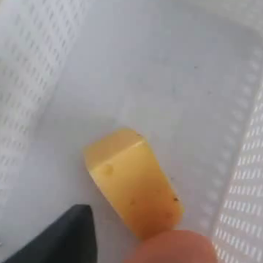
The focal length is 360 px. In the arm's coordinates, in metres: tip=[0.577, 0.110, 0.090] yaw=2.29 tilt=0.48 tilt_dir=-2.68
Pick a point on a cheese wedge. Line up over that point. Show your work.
Cheese wedge: pixel (132, 182)
Spot straight below the gripper: (160, 203)
Error right in the picture ≈ -0.017 m
Error up in the picture ≈ 0.012 m
Picture right, in the arm's axes = (cos(yaw), sin(yaw)) = (cos(2.29), sin(2.29)) = (-0.659, 0.752)
Picture up, in the arm's axes = (-sin(yaw), cos(yaw)) = (-0.752, -0.659)
Move = error right × picture right + error up × picture up = -0.017 × (-0.659, 0.752) + 0.012 × (-0.752, -0.659) = (0.002, -0.021) m
Goal = tip + move = (0.577, 0.110) + (0.002, -0.021) = (0.579, 0.089) m
Length of the move = √(0.002² + (-0.021)²) = 0.021 m
Lined up to begin with (within 0.02 m)? 0.021 ≥ 0.02, so no
